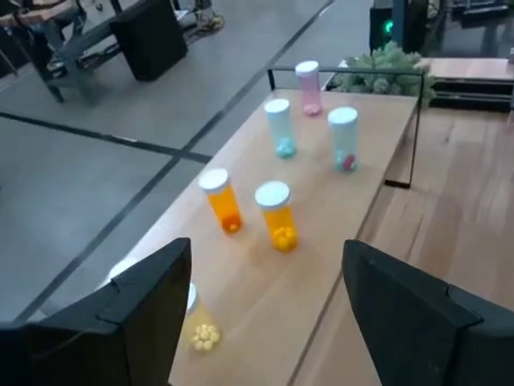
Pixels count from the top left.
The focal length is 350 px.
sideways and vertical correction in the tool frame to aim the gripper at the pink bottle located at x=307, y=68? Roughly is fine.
7 centimeters right and 6 centimeters up
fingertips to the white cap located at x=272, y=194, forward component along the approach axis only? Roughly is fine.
15 centimeters
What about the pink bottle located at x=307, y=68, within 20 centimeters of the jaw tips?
No
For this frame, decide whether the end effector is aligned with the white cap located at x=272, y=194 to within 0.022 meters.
No
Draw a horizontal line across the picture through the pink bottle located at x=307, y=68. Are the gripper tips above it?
No
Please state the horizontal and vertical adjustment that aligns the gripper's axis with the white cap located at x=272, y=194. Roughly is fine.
1 centimeter right and 3 centimeters down
